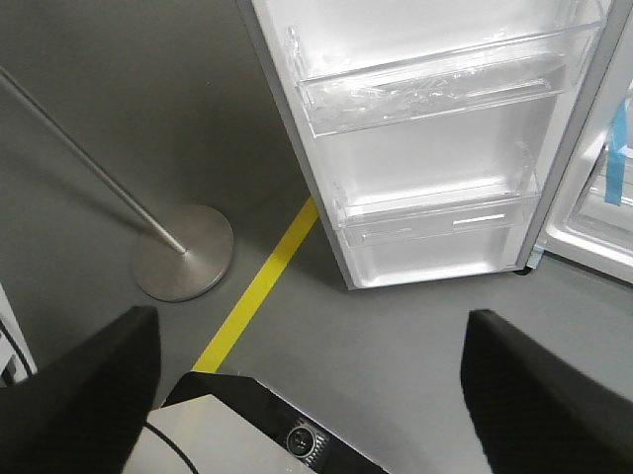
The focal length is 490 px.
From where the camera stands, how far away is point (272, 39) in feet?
1.509

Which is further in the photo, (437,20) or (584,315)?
(584,315)

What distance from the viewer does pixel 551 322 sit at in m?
0.987

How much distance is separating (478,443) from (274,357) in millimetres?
446

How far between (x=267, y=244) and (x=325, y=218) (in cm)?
50.4

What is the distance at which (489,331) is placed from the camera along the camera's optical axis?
106 mm

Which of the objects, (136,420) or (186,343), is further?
(186,343)

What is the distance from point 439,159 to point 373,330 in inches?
19.82

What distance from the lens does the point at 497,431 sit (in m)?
0.103

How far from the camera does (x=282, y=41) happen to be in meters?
0.458

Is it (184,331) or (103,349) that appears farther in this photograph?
(184,331)

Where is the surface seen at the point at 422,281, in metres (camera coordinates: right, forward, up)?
(0.227, 1.090, -0.120)

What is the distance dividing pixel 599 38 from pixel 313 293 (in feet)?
2.627

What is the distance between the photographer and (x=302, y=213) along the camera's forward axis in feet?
4.119

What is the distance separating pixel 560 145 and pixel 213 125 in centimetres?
109.1

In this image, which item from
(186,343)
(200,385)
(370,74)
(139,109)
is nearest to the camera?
(370,74)

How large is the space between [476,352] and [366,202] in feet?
2.047

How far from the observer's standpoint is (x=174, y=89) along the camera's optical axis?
1627mm

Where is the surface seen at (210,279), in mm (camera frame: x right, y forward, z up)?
(-278, 1219, -130)

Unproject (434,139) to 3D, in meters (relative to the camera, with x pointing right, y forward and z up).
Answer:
(0.149, 0.642, 0.117)

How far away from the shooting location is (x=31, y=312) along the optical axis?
1.323 m

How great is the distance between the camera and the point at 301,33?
474 millimetres

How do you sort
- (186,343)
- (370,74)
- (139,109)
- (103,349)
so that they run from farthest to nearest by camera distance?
(139,109) → (186,343) → (370,74) → (103,349)
